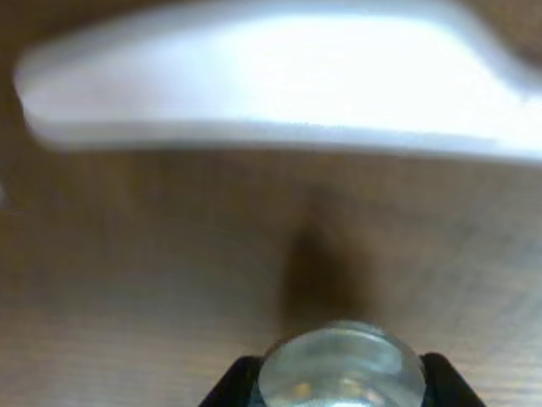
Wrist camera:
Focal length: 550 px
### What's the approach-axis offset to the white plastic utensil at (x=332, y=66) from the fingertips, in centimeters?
About 3.0 centimeters.

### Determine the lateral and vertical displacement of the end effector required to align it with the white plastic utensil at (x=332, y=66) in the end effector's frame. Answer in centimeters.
Left 0.2 centimeters, then up 4.8 centimeters.

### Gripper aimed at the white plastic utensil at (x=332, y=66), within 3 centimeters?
no

